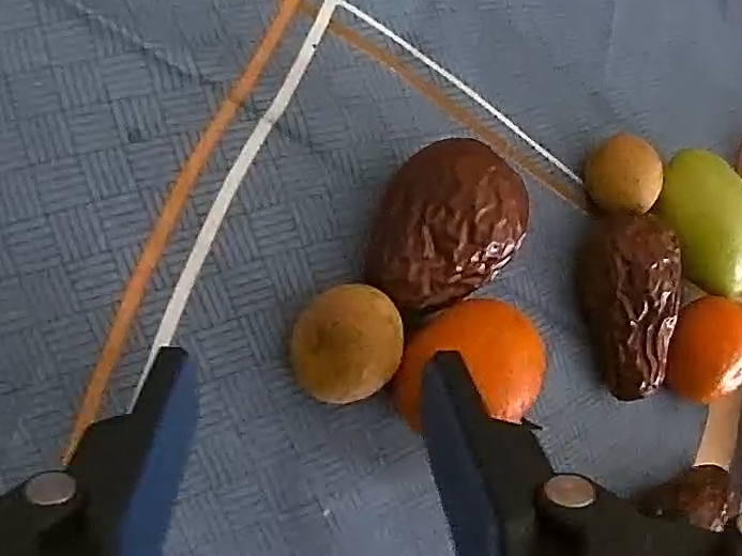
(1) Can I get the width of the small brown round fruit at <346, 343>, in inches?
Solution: roughly 1.0 in
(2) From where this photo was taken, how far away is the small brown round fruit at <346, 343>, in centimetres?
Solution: roughly 13.0 cm
